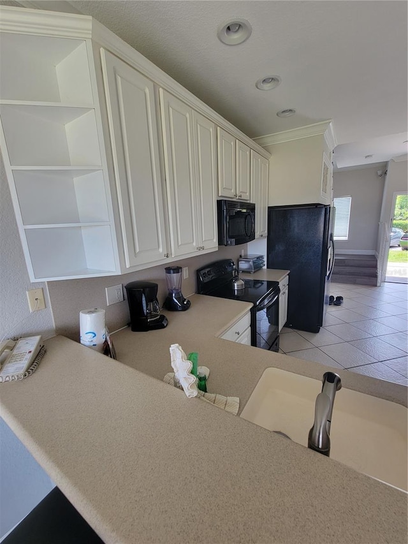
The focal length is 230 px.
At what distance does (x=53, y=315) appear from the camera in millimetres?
1229

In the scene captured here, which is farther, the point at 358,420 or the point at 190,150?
the point at 190,150

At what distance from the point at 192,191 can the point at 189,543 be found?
160 centimetres

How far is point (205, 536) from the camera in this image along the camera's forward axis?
427 mm

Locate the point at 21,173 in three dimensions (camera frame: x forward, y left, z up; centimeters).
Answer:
(104, 83, 45)

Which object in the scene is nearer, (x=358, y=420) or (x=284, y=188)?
(x=358, y=420)

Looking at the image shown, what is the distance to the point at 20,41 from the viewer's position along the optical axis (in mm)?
936

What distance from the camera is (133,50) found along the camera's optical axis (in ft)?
3.63

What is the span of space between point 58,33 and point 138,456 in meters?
1.52

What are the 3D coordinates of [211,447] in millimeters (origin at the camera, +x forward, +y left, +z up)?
(600, -21, -456)

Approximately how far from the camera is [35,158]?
1.09 meters

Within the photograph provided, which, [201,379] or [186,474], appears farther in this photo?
[201,379]

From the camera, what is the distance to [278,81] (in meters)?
1.73

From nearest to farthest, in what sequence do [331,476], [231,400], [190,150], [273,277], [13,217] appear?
[331,476] → [231,400] → [13,217] → [190,150] → [273,277]

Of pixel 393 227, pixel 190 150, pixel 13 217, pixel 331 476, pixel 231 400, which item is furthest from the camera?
pixel 393 227

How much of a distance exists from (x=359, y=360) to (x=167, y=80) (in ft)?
10.6

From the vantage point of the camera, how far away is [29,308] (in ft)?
3.74

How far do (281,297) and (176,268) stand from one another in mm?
1642

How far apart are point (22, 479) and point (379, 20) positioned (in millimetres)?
3050

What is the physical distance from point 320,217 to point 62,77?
109 inches

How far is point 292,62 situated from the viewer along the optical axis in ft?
4.99

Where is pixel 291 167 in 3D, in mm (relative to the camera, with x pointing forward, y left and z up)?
(2850, -1075, 1292)

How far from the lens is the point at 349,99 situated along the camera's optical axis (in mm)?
2045
